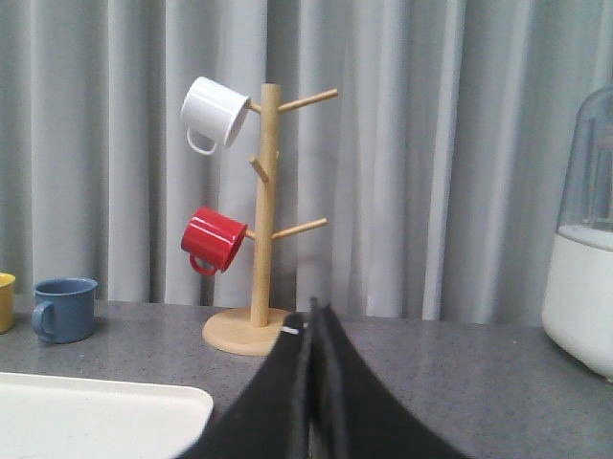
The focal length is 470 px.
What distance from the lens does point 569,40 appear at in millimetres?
684

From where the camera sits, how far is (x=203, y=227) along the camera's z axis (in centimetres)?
62.5

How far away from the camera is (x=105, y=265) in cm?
78.0

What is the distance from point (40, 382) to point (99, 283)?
0.30 meters

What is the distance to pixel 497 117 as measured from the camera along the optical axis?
0.71 metres

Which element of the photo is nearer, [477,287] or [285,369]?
[285,369]

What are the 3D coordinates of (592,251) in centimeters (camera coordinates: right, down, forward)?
(34.7, 3.9, 57.1)

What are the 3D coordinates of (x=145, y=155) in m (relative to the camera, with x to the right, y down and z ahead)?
(-0.245, -0.098, 0.732)

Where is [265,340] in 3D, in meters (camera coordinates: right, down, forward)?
(-0.049, 0.161, 0.619)

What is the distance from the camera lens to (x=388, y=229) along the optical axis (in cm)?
72.4

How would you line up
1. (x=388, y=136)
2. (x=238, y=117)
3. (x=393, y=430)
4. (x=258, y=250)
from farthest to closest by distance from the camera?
1. (x=388, y=136)
2. (x=258, y=250)
3. (x=238, y=117)
4. (x=393, y=430)

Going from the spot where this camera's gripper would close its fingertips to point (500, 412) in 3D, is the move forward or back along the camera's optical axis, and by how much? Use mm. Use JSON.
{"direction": "forward", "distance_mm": 379}

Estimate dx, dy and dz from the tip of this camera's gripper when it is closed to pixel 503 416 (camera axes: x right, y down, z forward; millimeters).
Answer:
(202, 172, 373)

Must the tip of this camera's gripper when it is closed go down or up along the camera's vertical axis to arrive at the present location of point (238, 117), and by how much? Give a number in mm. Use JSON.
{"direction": "up", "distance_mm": 158}

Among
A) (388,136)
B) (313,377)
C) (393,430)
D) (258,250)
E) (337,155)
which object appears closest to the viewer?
(393,430)

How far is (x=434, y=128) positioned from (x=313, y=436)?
0.67m

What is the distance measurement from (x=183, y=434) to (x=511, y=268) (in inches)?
22.09

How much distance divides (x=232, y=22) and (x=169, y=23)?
3.53 inches

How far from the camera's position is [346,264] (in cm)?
75.8

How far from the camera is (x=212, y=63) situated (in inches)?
28.16

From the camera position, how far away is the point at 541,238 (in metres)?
0.74

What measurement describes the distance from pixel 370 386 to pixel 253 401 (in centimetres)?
2.0

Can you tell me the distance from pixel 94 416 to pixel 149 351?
0.15 metres

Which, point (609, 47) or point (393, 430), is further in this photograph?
point (609, 47)

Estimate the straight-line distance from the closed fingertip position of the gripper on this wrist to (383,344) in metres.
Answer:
0.56

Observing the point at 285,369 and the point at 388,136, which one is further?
the point at 388,136

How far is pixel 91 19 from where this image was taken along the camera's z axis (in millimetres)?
713
